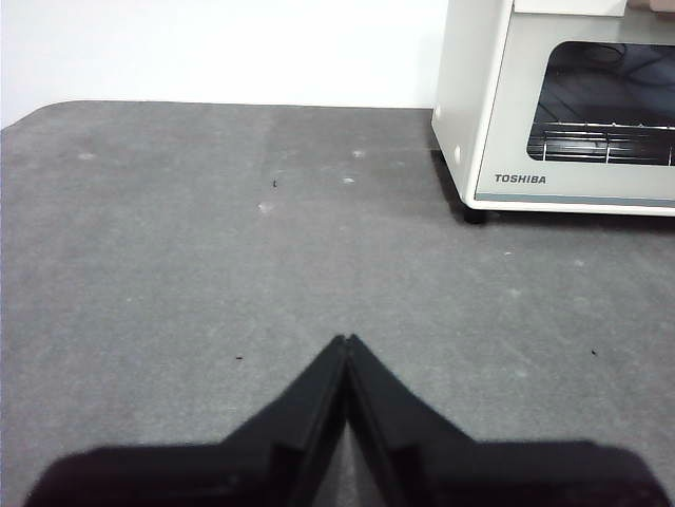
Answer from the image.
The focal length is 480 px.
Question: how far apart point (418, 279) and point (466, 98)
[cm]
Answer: 16.4

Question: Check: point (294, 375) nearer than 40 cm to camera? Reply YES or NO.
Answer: YES

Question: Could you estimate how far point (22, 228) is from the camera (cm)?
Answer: 38.9

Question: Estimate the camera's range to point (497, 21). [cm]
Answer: 32.9

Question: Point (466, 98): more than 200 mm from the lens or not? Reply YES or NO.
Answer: YES

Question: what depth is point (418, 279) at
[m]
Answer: 0.354

